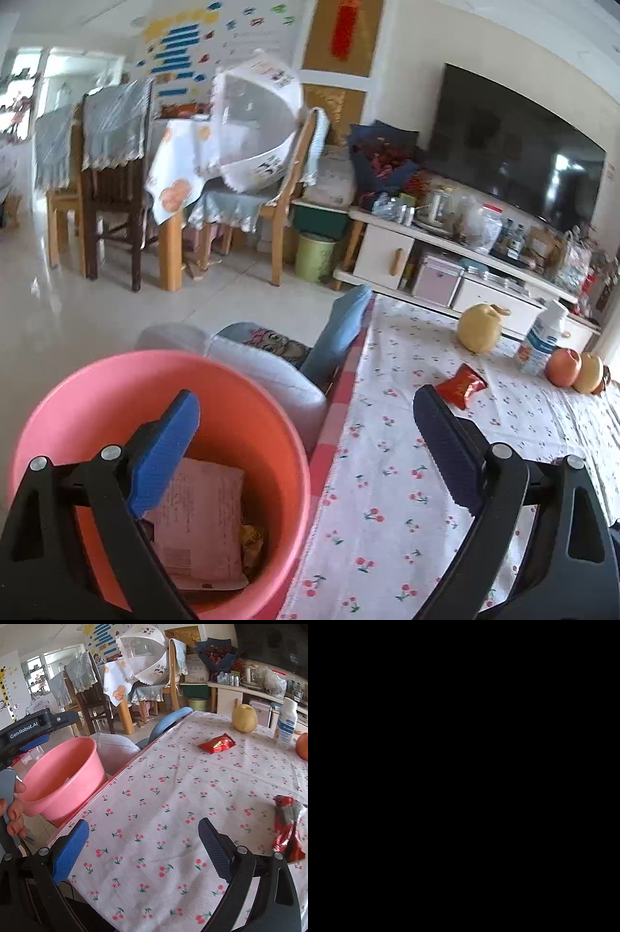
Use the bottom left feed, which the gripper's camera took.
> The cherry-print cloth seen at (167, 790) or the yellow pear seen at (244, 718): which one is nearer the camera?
the cherry-print cloth
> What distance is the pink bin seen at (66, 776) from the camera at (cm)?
36.2 cm
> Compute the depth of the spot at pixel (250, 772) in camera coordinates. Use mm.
232 mm
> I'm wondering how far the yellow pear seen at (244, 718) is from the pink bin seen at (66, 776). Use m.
0.515 m
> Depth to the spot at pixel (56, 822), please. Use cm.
22.8 cm
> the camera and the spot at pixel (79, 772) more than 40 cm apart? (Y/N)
N
